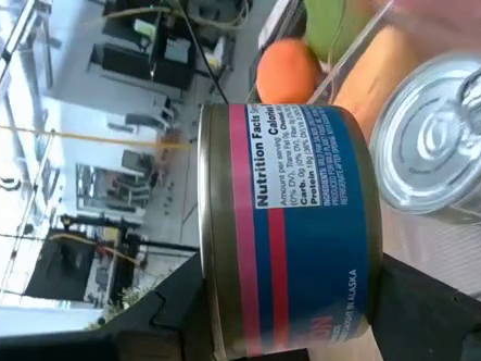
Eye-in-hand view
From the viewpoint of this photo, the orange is 349 mm away.
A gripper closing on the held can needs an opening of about 43 mm.
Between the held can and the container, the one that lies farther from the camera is the container.
